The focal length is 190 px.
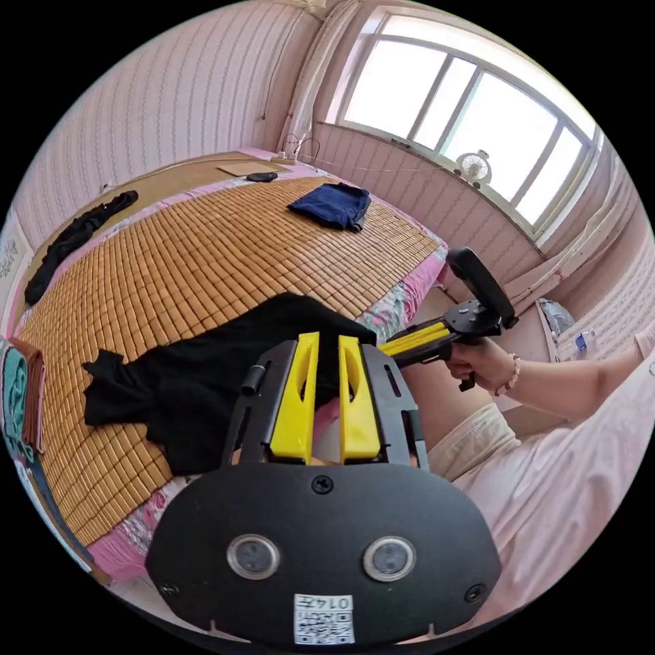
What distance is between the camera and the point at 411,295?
68.1cm

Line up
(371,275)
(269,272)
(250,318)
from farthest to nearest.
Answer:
1. (371,275)
2. (269,272)
3. (250,318)

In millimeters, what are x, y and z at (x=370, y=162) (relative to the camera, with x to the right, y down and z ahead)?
(403, -1737, 1464)

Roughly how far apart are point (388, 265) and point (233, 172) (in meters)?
1.21

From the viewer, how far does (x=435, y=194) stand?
1.33 meters

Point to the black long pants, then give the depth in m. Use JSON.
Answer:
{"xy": [198, 382], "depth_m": 0.319}

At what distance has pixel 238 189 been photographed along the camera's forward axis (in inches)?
31.24

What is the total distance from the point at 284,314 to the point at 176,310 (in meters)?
0.29

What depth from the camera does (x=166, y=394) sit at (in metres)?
0.28

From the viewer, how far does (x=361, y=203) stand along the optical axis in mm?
840

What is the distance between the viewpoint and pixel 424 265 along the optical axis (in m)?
0.82

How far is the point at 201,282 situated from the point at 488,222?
6.787 ft

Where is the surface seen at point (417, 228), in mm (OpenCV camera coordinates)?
(570, -693, 1076)

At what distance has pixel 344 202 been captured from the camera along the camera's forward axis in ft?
2.69

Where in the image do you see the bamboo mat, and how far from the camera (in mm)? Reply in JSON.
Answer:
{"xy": [205, 252], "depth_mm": 514}

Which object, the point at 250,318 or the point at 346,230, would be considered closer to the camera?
the point at 250,318

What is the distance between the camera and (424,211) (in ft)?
4.90

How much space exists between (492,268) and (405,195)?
1093 mm

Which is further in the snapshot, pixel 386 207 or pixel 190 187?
pixel 386 207
